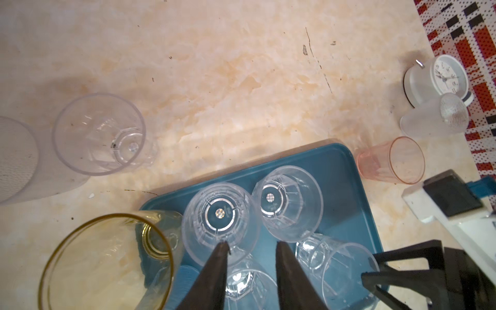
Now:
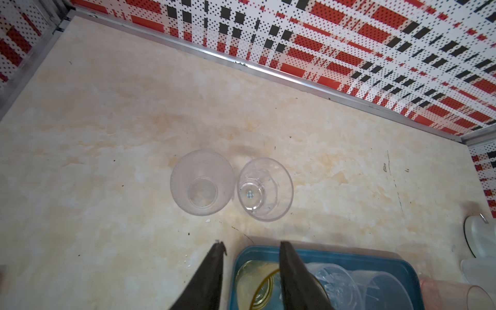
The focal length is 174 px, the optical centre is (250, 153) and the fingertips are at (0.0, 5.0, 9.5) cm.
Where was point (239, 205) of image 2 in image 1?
[126, 164]
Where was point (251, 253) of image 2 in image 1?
[157, 206]
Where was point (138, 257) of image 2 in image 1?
[19, 265]
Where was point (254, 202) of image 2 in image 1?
[144, 153]
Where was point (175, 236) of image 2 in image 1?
[56, 227]
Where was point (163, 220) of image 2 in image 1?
[32, 218]
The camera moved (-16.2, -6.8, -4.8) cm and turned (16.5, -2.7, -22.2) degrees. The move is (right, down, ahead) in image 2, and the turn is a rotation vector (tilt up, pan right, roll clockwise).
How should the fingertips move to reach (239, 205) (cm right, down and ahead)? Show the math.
Match in image 1: (126, 164)
Lens distortion: small
Without the rotation = (126, 164) rotated by (-16.5, 2.7, 22.2) degrees = (131, 167)
Shift in x = 131 - 239 = -108 px
Pixels from centre = 131 - 250 = -119 px
Depth = (focal length * move right - pixels from centre * move ahead) / shift = (174 * (-16.2) - (-119) * (-4.8)) / (-108) = (-2818.8 - 571.2) / (-108) = -3390 / (-108) = 31.4 cm
Right of the camera ≈ -2.0 cm
Down from the camera ≈ 8.9 cm
Offset = (right, down, depth) - fingertips = (-2.0, 8.9, 31.4) - (0.0, 5.0, 9.5) = (-2.0, 3.9, 21.9) cm
If I closed now, would that point be between the fingertips? no
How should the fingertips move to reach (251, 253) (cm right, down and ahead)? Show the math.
Match in image 1: (157, 206)
Lens distortion: small
Without the rotation = (157, 206) rotated by (-16.5, 2.7, 22.2) degrees = (134, 220)
Shift in x = 134 - 251 = -117 px
Pixels from centre = 134 - 250 = -116 px
Depth = (focal length * move right - pixels from centre * move ahead) / shift = (174 * (-16.2) - (-116) * (-4.8)) / (-117) = (-2818.8 - 556.8) / (-117) = -3375.6 / (-117) = 28.9 cm
Right of the camera ≈ 0.1 cm
Down from the camera ≈ 15.6 cm
Offset = (right, down, depth) - fingertips = (0.1, 15.6, 28.9) - (0.0, 5.0, 9.5) = (0.1, 10.6, 19.4) cm
If I closed now, would that point be between the fingertips? no
